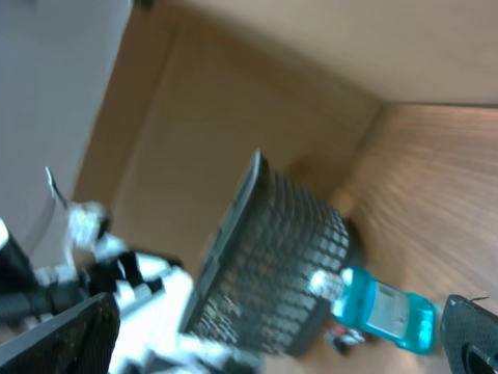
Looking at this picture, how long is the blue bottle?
Around 7 inches.
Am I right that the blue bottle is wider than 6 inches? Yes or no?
No.
